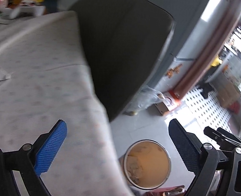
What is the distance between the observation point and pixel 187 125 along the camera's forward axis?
50.83 inches

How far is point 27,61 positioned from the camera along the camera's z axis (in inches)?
8.27

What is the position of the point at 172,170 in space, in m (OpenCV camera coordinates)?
(0.445, 0.634, 0.914)

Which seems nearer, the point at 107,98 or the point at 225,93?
the point at 107,98

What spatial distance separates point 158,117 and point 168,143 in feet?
0.933

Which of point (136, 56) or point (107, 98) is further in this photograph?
point (107, 98)

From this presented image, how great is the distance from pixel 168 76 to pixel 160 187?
93.2cm

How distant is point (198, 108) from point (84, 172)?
5.987 feet

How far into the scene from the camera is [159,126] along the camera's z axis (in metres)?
1.156

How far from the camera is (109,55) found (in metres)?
0.459

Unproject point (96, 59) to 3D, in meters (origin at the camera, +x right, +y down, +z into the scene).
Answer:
(-0.098, -0.158, 0.498)

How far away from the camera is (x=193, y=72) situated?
1.153 metres

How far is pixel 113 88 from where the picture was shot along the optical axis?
43.5 cm

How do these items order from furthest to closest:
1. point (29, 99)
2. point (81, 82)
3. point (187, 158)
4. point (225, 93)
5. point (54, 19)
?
1. point (225, 93)
2. point (54, 19)
3. point (81, 82)
4. point (29, 99)
5. point (187, 158)

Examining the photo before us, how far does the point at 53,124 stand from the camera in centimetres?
16.6

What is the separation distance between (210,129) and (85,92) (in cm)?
25.4

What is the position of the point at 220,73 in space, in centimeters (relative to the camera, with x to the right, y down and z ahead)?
(216.4, -46.5, 208.5)

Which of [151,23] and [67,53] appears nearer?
[67,53]

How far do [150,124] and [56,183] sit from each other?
109.3cm

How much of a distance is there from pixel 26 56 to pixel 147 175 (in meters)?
0.754

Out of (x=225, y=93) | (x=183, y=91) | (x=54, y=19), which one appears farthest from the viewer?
(x=225, y=93)

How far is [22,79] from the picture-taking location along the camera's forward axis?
183 millimetres

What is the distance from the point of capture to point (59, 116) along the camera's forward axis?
17.7 cm
